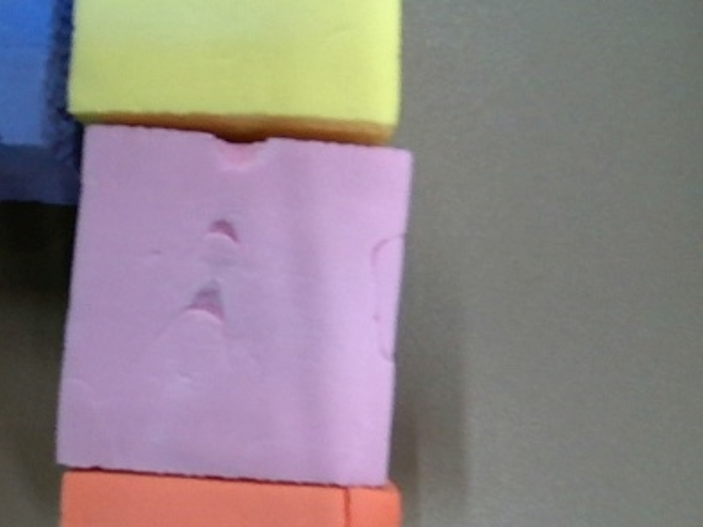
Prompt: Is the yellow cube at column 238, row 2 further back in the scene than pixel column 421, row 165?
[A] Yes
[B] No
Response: [B]

